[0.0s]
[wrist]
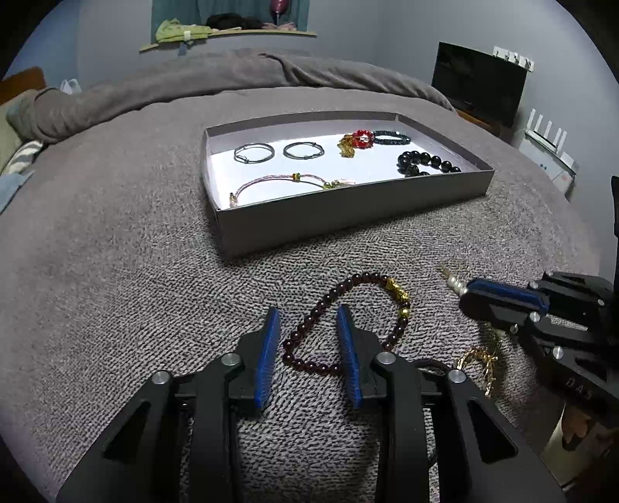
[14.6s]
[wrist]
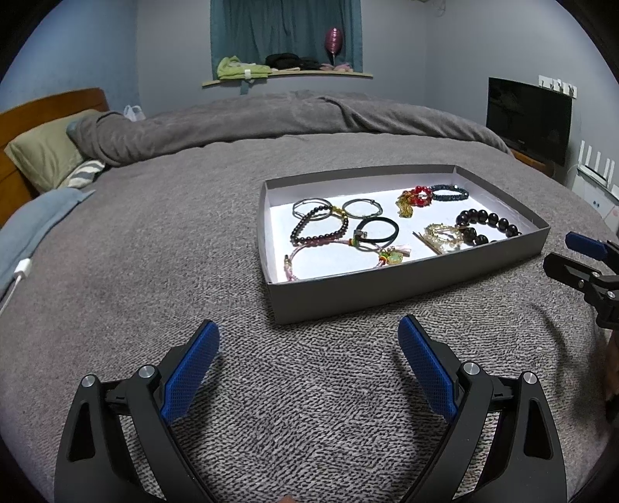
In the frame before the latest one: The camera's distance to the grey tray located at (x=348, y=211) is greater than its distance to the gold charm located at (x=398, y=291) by 0.025 m.
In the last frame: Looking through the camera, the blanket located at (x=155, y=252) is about 0.223 m away.
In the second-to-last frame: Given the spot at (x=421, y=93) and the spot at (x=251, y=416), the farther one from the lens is the spot at (x=421, y=93).
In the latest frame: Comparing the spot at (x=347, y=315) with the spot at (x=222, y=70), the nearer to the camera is the spot at (x=347, y=315).
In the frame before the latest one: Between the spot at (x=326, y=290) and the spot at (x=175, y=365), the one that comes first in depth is the spot at (x=175, y=365).
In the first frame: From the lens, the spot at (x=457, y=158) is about 0.251 m away.
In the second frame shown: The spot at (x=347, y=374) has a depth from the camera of 0.114 m.
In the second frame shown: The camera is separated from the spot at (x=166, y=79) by 1.461 m.
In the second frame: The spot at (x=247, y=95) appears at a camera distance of 1.082 m.
